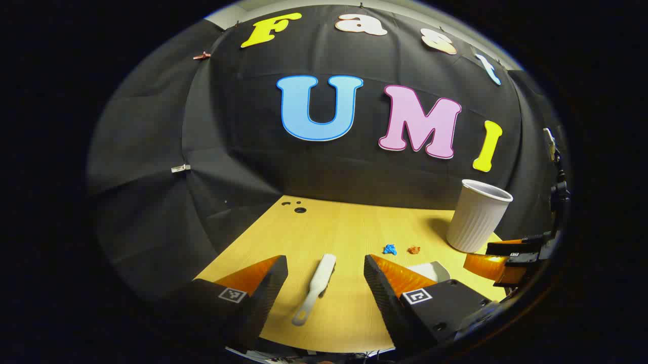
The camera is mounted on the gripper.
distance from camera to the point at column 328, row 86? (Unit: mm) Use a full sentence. The distance between the lens and the point at column 328, row 86 is 513 mm.
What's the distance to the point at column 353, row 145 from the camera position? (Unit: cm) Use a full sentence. The point at column 353, row 145 sits 61.9 cm from the camera.
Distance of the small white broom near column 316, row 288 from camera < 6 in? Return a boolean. False
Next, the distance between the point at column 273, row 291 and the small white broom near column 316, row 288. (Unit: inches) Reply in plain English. Straight-line distance, the point at column 273, row 291 to the small white broom near column 316, row 288: 8.6 in.
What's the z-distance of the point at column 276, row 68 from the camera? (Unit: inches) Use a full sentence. The range from the camera to the point at column 276, row 68 is 19.2 in.
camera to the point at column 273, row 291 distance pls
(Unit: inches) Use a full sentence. From the viewpoint of this photo, the point at column 273, row 291 is 4.0 in away.
